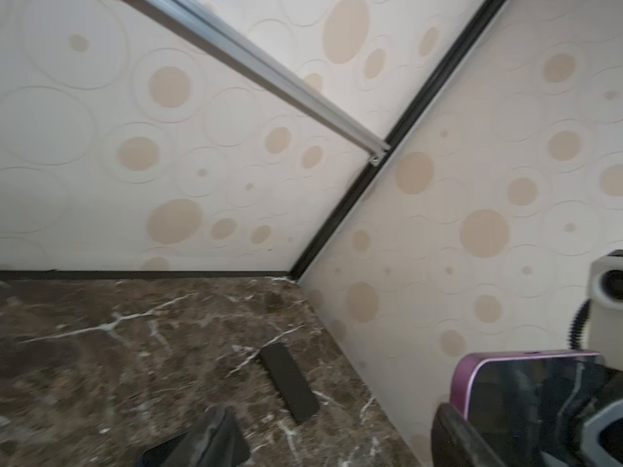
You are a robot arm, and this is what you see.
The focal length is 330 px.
Query: Is the phone at pixel [514, 391] on the gripper's right or left side?
Result: right
